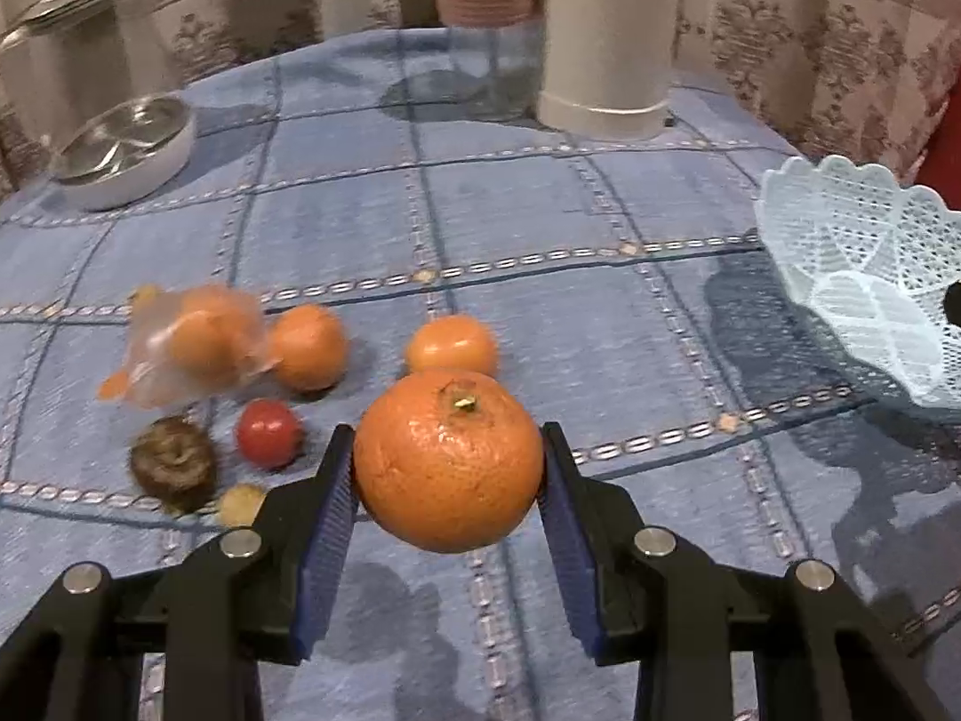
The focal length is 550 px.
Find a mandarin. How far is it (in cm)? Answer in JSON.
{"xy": [444, 448], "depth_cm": 9.8}
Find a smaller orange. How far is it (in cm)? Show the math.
Pixel: (444, 343)
Opposite edges: (409, 342), (497, 346)
Apparent span = √((497 − 409)² + (346 − 342)²) = 88 px
Actual span ≈ 3.9 cm
Distance = focal length × actual span / apparent span = 550 × 3.9 / 88 = 24.4 cm
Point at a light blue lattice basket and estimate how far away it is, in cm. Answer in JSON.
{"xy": [864, 252], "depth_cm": 29.9}
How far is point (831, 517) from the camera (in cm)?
18.3
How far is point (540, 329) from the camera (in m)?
0.28
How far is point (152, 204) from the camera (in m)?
0.40
